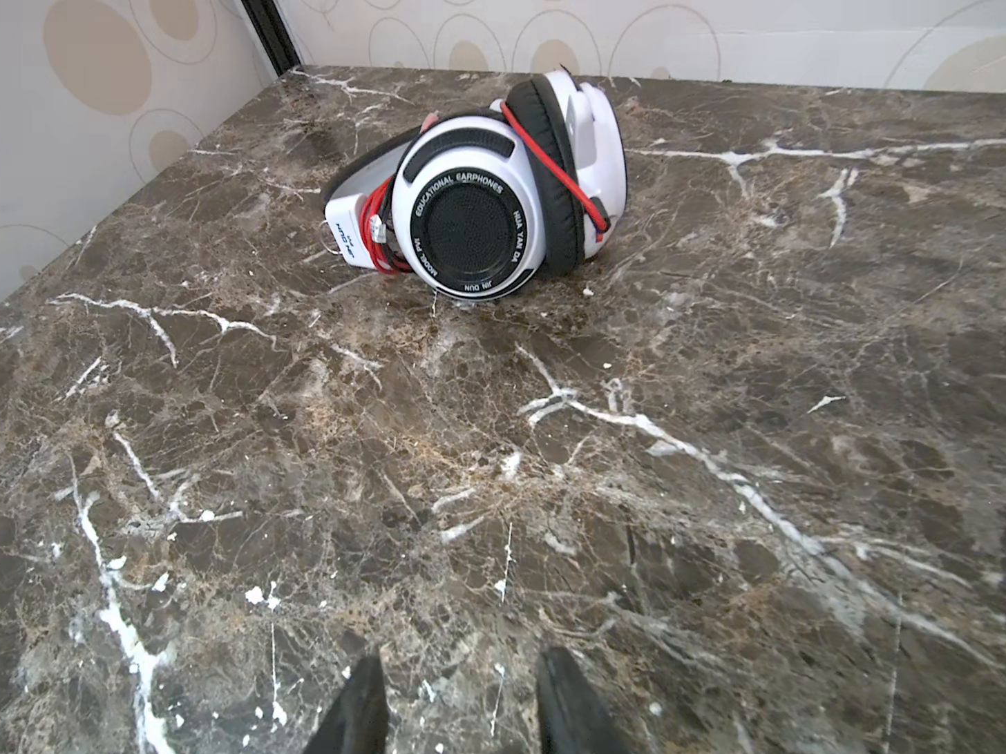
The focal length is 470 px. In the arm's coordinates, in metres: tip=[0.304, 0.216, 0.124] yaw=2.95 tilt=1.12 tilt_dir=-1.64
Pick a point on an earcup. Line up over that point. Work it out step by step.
Earcup: pixel (531, 101)
Spot straight below the gripper: (530, 720)
Error right in the picture ~ 0.038 m
Error up in the picture ~ 0.248 m
Picture right, in the arm's axes = (cos(yaw), sin(yaw)) = (cos(2.95), sin(2.95)) = (-0.982, 0.190)
Picture up, in the arm's axes = (-sin(yaw), cos(yaw)) = (-0.190, -0.982)
Move = error right * picture right + error up * picture up = 0.038 * (-0.982, 0.190) + 0.248 * (-0.190, -0.982) = (-0.084, -0.236) m
New position = tip + move = (0.304, 0.216) + (-0.084, -0.236) = (0.220, -0.020) m
Length of the move = sqrt((-0.084)**2 + (-0.236)**2) = 0.251 m
Lined up to begin with (within 0.02 m)? 0.251 >= 0.02, so no
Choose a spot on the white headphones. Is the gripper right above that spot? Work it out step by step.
White headphones: pixel (490, 211)
Spot straight below the gripper: (530, 720)
Error right in the picture ~ 0.008 m, after correcting for the viewing angle (in raw pixels, the point is left of the landing spot)
Error up in the picture ~ 0.216 m
Picture right, in the arm's axes = (cos(yaw), sin(yaw)) = (cos(2.95), sin(2.95)) = (-0.982, 0.190)
Picture up, in the arm's axes = (-sin(yaw), cos(yaw)) = (-0.190, -0.982)
Move = error right * picture right + error up * picture up = 0.008 * (-0.982, 0.190) + 0.216 * (-0.190, -0.982) = (-0.049, -0.211) m
New position = tip + move = (0.304, 0.216) + (-0.049, -0.211) = (0.255, 0.005) m
Length of the move = sqrt((-0.049)**2 + (-0.211)**2) = 0.217 m
Lined up (within 0.02 m)? 0.217 >= 0.02, so no
